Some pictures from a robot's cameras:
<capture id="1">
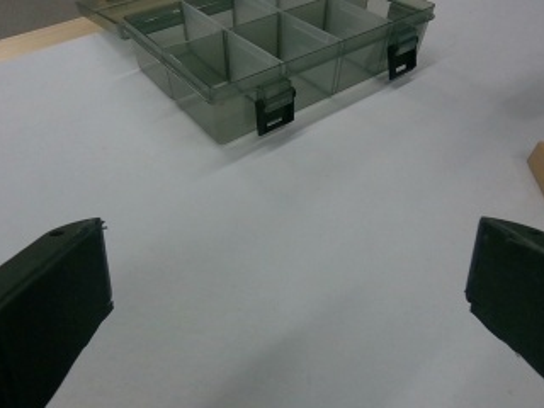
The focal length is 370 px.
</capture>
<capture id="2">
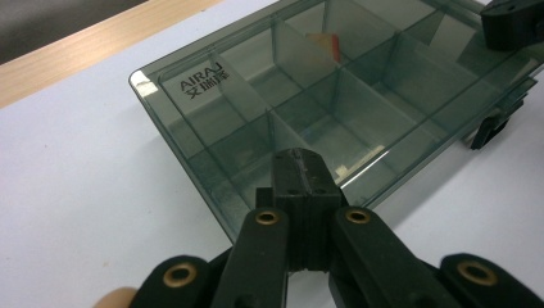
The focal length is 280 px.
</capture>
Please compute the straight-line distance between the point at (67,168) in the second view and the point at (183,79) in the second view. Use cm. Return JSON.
{"value_cm": 9.9}

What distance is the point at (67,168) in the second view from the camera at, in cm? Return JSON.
{"value_cm": 18.2}

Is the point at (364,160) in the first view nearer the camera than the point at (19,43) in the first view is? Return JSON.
{"value": true}

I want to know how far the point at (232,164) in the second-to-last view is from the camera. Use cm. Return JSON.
{"value_cm": 22.6}

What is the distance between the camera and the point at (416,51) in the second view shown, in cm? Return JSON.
{"value_cm": 16.7}

